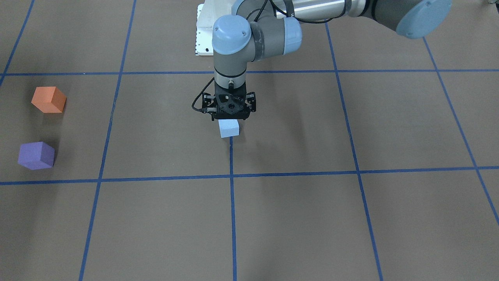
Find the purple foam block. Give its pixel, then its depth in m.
(34, 156), 0.777 m
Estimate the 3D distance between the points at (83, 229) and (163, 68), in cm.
58.4
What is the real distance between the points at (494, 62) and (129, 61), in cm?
141.9
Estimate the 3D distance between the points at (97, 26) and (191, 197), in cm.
79.1
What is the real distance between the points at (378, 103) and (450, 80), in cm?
32.3
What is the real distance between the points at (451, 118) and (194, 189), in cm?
92.3
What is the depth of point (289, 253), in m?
0.750
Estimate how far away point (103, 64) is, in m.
0.979
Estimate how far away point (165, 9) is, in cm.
111.4
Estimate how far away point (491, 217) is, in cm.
81.5
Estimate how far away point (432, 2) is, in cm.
61.5
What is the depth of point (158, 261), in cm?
72.7
